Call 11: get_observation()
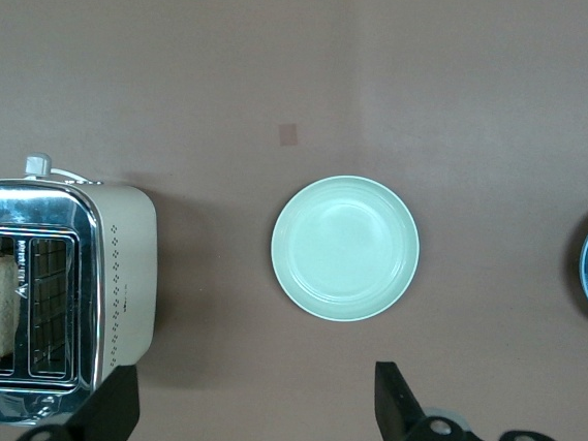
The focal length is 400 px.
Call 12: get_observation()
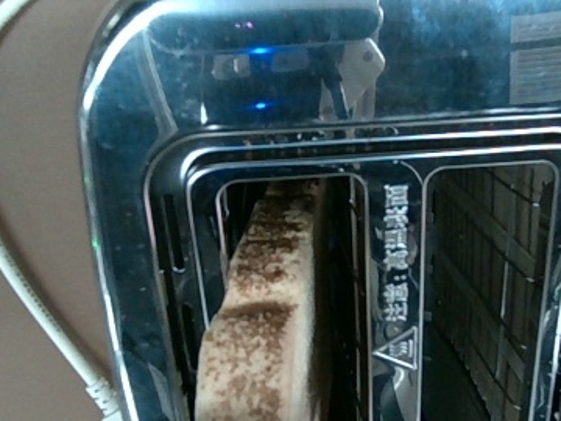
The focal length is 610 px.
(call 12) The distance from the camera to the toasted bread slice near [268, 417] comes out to 5.1 in.
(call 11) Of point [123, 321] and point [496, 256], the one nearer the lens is point [123, 321].
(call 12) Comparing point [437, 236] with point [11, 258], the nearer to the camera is point [437, 236].
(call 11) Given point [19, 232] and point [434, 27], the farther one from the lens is point [434, 27].
